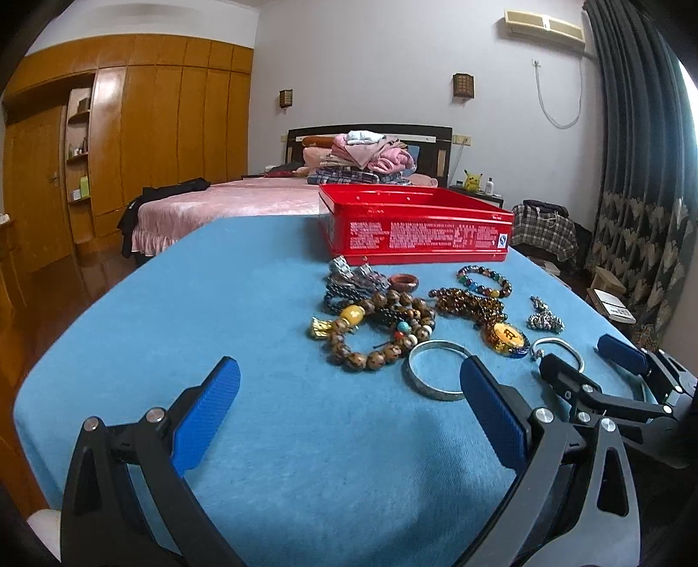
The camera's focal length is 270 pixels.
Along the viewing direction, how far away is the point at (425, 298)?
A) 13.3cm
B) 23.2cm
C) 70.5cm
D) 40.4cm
B
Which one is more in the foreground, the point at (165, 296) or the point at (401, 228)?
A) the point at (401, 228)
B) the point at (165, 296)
B
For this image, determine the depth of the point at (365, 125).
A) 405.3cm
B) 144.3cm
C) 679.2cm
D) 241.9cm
D
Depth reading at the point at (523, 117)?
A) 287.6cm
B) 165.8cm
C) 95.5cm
B
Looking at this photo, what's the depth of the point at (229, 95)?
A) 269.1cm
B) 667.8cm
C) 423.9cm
A
